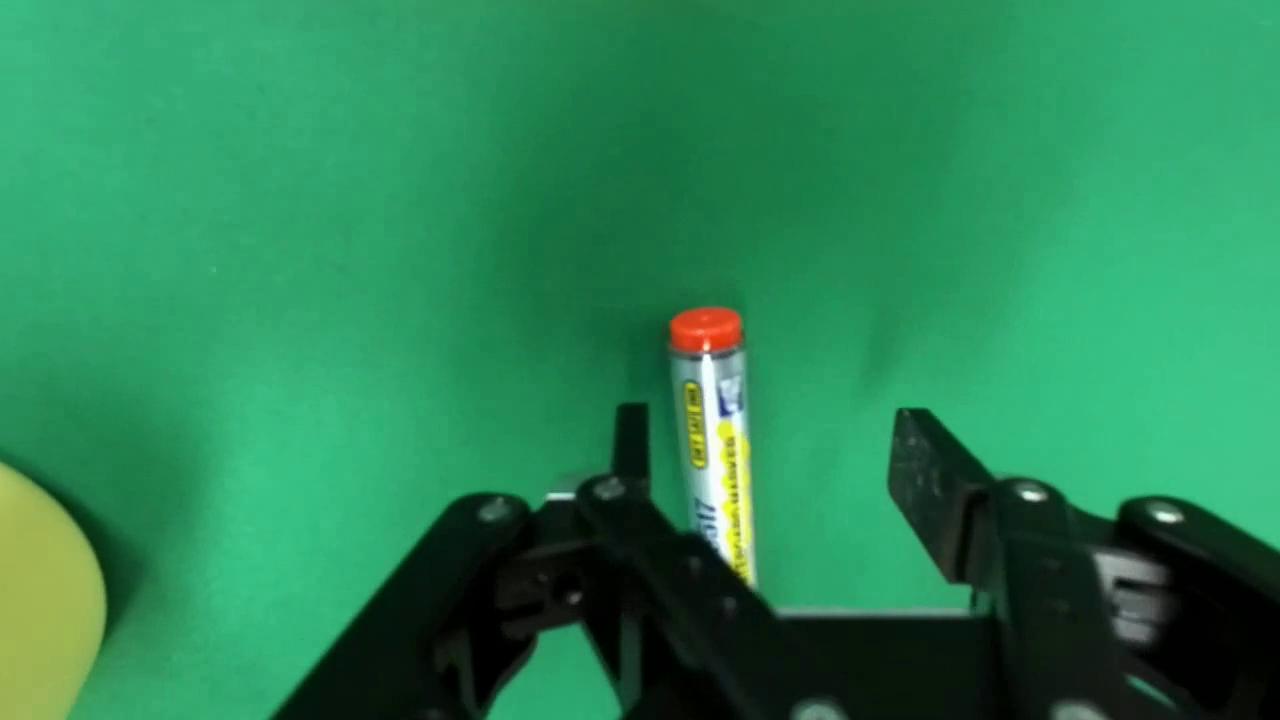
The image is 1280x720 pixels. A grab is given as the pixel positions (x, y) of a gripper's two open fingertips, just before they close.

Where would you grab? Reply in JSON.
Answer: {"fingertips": [[628, 436], [772, 408]]}

